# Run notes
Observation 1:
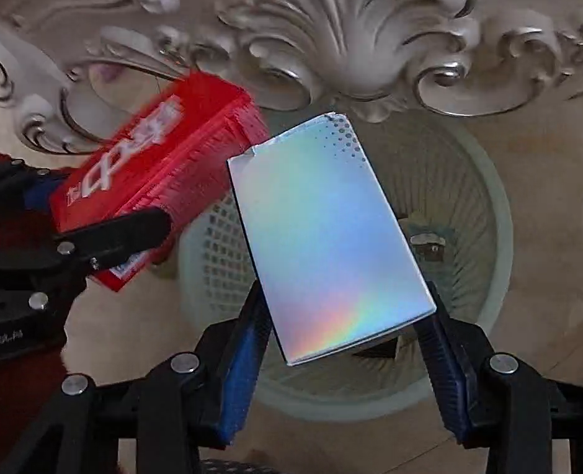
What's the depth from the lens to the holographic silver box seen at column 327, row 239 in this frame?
about 0.105 metres
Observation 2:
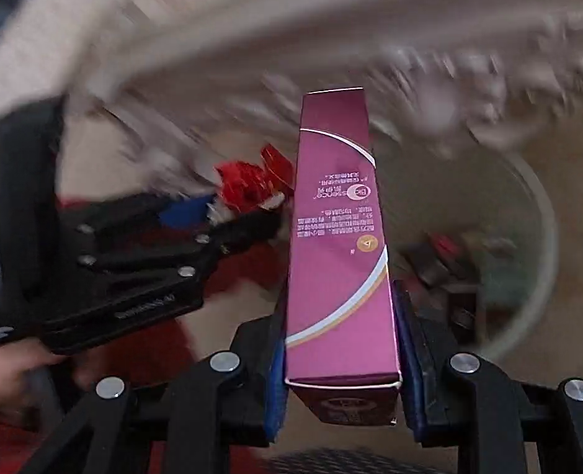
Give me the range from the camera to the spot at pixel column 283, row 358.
about 0.090 metres
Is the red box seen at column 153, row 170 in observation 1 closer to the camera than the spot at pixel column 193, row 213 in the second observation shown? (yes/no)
yes
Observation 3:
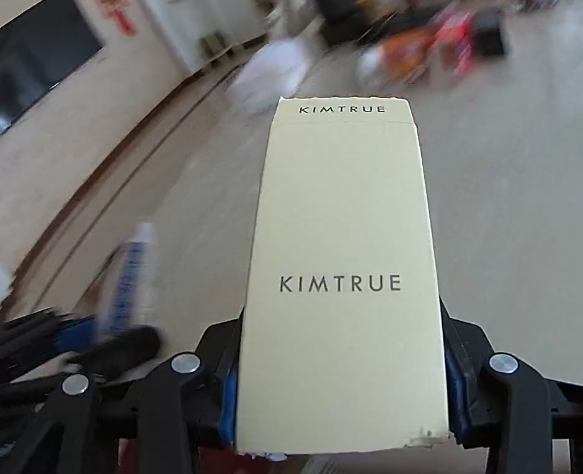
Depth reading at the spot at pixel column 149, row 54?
about 3.142 metres
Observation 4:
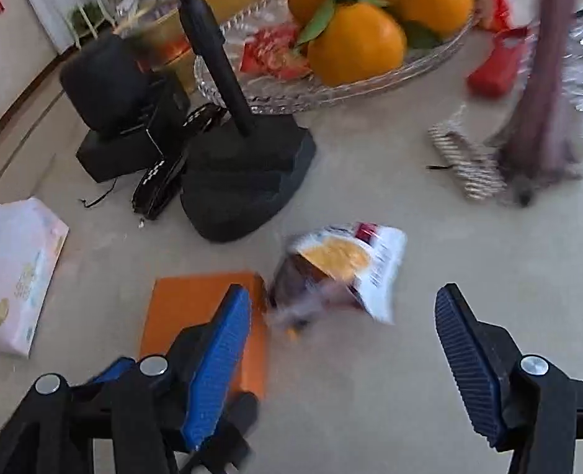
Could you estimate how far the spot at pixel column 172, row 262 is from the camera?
about 0.270 metres
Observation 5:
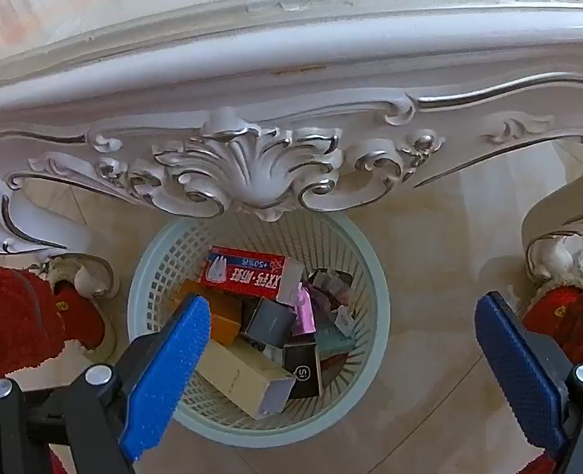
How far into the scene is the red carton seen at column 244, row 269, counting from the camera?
about 0.390 metres
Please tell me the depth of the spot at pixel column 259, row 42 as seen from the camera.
about 0.126 metres
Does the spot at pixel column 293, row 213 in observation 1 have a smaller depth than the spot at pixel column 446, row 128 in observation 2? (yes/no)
yes
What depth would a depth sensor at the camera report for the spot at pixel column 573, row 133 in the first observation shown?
about 0.407 metres
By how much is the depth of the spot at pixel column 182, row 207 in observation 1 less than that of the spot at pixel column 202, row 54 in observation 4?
0.064 metres
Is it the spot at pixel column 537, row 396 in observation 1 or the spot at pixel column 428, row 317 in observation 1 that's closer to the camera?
the spot at pixel column 537, row 396 in observation 1
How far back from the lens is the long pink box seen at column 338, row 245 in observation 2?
about 0.104 metres
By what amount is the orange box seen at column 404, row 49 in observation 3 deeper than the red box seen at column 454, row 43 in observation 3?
about 0.056 metres
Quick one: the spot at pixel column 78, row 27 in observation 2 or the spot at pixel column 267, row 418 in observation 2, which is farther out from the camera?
the spot at pixel column 78, row 27 in observation 2
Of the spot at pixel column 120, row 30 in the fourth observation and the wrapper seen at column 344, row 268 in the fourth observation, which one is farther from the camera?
the spot at pixel column 120, row 30 in the fourth observation
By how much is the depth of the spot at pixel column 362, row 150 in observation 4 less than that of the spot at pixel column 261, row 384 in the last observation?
0.073 metres
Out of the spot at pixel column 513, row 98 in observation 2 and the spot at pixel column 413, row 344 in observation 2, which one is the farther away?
the spot at pixel column 513, row 98 in observation 2
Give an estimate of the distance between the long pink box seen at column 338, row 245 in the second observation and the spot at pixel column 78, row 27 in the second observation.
about 3.347 metres
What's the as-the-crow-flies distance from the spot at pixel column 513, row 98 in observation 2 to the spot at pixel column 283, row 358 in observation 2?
about 0.210 metres
